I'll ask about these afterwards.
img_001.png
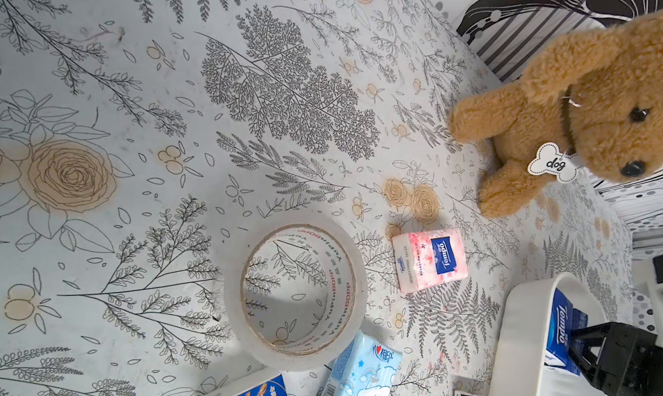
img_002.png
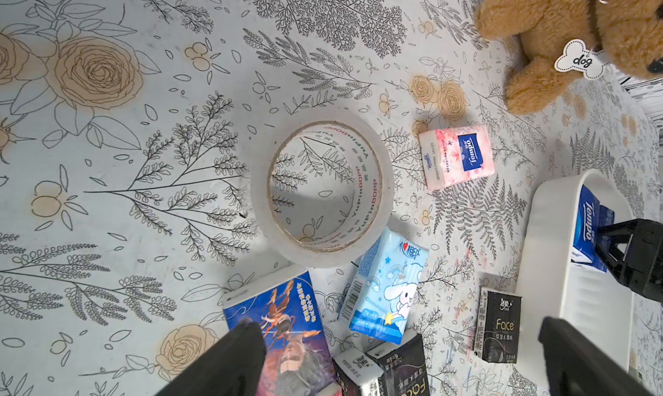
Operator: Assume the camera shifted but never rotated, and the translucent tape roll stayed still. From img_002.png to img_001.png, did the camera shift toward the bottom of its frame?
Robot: No.
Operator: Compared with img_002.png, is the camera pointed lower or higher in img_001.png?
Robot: Higher.
